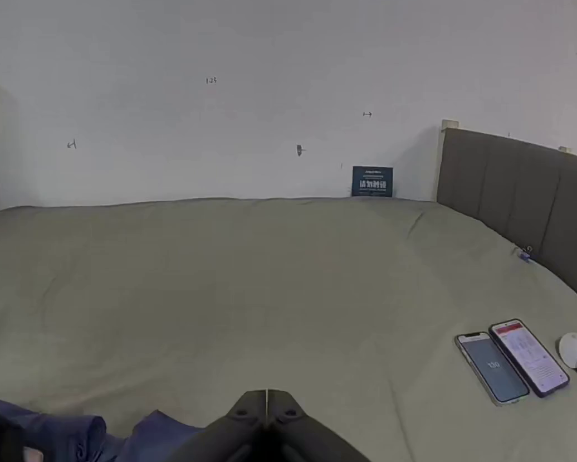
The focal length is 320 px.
Compute the depth of the spot at pixel (128, 199) in camera coordinates. Give it in metres. Tell me briefly. I'd say 1.235 m.
Which of the spot at pixel (517, 157) and the spot at pixel (38, 263) is the camera farther from? Tell me briefly. The spot at pixel (517, 157) lies farther out.
How much farther into the scene does the spot at pixel (60, 119) lie than the spot at pixel (242, 424)? Give it in metres. Tell me briefly. Estimated 1.004 m.
Who is nearer to the camera, the spot at pixel (459, 382) or the spot at pixel (443, 188)? Tell me briefly. The spot at pixel (459, 382) is closer.
I'm wondering how far the spot at pixel (517, 157) is from the spot at pixel (459, 382). Give it in metres. Tell me briefly. Best guess: 0.686 m.
